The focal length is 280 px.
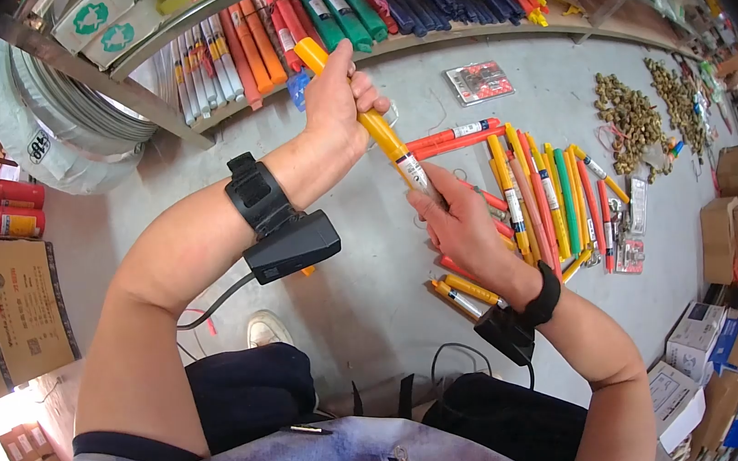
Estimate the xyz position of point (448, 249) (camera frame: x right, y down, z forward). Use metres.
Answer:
(0.070, 0.016, 0.240)

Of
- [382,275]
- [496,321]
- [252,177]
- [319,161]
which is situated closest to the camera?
[252,177]

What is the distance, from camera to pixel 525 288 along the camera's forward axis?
21.7 centimetres

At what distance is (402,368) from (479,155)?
17.99 inches

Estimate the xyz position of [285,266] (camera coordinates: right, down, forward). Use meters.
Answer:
(-0.060, 0.025, 0.196)

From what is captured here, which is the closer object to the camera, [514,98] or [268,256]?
[268,256]

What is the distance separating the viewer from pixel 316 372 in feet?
1.67

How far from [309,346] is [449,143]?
48.1cm

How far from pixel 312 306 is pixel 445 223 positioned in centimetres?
35.7

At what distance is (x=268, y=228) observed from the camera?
20.0cm

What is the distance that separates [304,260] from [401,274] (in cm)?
33.7

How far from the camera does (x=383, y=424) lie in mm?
235

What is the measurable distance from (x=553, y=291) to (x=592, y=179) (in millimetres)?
547

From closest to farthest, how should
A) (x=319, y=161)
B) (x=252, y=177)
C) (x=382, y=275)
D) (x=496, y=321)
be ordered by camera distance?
(x=252, y=177) → (x=319, y=161) → (x=496, y=321) → (x=382, y=275)

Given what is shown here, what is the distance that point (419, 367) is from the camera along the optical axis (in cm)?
50.8

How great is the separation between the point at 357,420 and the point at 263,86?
49.1cm

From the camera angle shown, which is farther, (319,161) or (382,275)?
(382,275)

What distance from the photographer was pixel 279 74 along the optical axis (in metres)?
0.41

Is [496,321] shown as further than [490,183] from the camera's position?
No

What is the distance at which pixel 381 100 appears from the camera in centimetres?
22.9

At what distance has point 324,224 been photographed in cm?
20.5

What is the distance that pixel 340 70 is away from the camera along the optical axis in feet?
0.68

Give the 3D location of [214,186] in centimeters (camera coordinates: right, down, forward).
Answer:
(-11.8, -3.5, 19.1)
